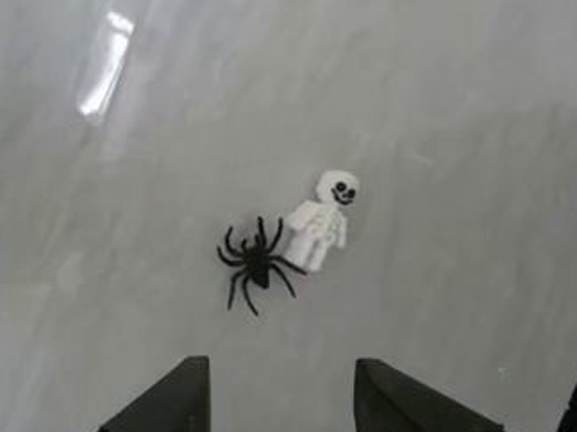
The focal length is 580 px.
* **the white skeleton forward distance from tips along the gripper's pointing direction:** 9.6 cm
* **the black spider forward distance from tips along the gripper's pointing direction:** 8.9 cm
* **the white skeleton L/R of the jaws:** Right
